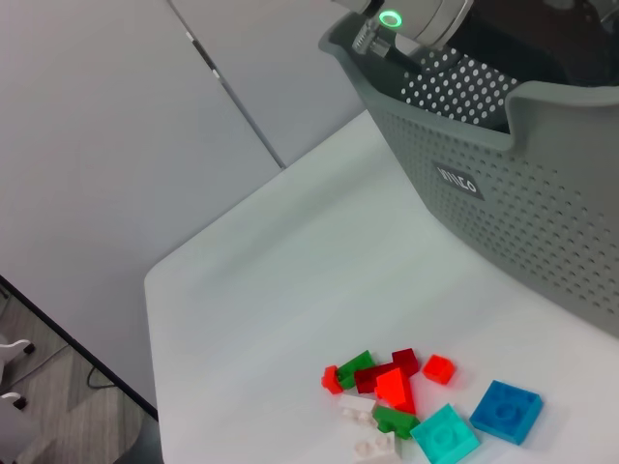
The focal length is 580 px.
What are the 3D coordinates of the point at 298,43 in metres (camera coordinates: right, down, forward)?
(-0.022, -0.254, 0.777)

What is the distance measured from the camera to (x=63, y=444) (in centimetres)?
208.9

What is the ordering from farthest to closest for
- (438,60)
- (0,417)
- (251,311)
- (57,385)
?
(57,385)
(0,417)
(251,311)
(438,60)

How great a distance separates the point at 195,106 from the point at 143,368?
0.41 metres

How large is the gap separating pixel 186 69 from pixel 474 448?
0.58m

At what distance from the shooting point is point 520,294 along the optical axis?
429 millimetres

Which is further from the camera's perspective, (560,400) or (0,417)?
(0,417)

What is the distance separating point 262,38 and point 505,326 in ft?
1.68

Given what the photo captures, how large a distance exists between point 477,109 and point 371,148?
18.9cm

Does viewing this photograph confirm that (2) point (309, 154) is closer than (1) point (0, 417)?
Yes

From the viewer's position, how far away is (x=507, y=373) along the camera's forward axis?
1.268 feet

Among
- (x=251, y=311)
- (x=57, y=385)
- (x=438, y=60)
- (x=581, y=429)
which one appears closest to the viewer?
(x=581, y=429)

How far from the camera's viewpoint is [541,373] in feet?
1.23

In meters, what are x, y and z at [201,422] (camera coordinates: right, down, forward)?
(-0.100, 0.165, 0.519)

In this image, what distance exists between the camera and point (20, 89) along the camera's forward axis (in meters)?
0.70

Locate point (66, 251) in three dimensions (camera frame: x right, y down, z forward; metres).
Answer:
(-0.337, 0.022, 0.799)

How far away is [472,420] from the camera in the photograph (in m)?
0.36

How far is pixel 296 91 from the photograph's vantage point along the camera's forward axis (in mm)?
801

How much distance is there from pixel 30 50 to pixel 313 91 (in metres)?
0.35

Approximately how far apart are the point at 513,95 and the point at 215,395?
0.40 meters

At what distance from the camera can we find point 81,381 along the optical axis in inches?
93.23

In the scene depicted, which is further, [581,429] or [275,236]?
[275,236]

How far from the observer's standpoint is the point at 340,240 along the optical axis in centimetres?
61.2
